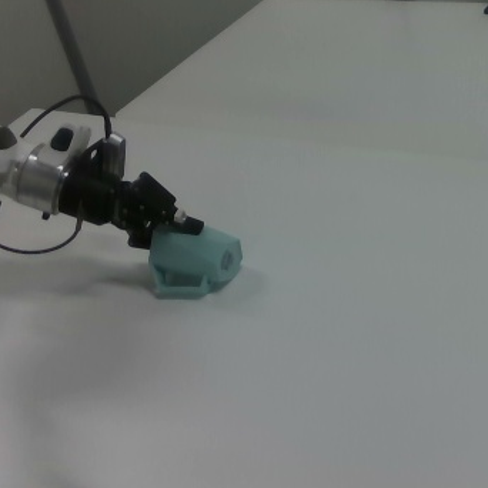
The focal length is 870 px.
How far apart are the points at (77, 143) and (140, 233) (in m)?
0.149
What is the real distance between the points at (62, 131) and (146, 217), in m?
0.157
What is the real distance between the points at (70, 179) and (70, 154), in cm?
3.2
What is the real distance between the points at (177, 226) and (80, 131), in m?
0.179
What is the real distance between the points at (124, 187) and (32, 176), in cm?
11.9
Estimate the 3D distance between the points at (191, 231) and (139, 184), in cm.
9.6
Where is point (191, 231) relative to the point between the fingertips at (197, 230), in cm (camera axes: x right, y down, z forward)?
-0.5, 0.2, -1.2
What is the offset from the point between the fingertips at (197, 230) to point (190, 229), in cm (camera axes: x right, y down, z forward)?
-0.6, -0.2, -1.6
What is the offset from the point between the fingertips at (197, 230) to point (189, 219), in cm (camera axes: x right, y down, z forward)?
-0.9, -1.6, -1.1
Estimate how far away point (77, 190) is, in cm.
113.9
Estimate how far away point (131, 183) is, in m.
1.126
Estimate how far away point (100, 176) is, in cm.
115.2
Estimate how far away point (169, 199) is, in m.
1.160
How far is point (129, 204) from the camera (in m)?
1.155
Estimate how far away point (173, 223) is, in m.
1.164
